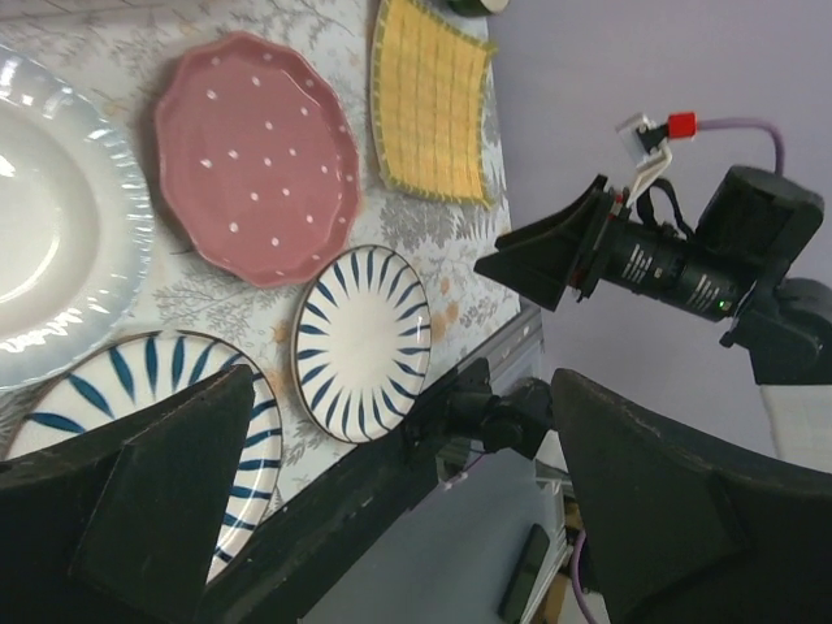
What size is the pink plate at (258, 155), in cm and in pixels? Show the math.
Real size ≈ 19.0 cm
Edges: (209, 45), (304, 281)
Apparent size = √((304 - 209)² + (281 - 45)²) = 254 px
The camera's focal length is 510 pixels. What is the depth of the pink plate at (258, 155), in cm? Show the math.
Distance from the camera = focal length · real size / apparent size = 510 · 19.0 / 254 = 38.1 cm
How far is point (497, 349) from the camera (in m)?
0.774
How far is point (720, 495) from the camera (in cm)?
7.0
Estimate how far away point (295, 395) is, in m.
0.472
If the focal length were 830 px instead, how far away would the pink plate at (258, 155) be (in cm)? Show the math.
Distance from the camera = focal length · real size / apparent size = 830 · 19.0 / 254 = 62.1 cm
